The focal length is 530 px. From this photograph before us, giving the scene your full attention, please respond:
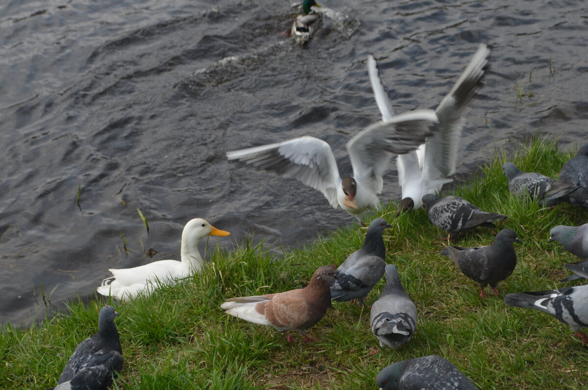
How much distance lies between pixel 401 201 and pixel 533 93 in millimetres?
4718

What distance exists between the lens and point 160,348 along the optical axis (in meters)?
3.67

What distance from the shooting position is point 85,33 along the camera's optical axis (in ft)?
35.8

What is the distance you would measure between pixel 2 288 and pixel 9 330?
2565mm

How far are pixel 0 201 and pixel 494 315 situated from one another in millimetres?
6804

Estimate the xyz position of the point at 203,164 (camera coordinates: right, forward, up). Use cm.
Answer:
(-138, 809, 47)

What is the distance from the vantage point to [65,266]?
21.3 ft

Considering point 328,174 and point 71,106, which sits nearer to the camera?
point 328,174

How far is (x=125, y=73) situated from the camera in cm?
985

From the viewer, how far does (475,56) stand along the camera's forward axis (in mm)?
4609

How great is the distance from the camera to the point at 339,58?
33.7 feet

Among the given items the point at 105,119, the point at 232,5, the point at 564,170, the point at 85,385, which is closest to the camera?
the point at 85,385

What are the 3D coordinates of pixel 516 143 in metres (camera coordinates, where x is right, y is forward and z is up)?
(3.12, 7.48, 0.73)

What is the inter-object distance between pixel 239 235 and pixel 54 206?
8.99ft

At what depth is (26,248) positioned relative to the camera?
675 centimetres

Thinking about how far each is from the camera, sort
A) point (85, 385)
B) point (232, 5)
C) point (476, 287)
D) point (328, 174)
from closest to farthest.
point (85, 385)
point (476, 287)
point (328, 174)
point (232, 5)

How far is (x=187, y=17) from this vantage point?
1134 centimetres

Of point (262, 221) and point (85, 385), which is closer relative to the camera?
point (85, 385)

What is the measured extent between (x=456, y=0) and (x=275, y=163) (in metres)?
7.60

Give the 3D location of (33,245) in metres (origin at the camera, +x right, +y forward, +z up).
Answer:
(-3.32, 6.82, -0.64)

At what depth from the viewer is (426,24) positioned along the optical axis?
10648 millimetres

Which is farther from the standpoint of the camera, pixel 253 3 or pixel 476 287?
pixel 253 3

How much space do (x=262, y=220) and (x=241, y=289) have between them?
308 cm
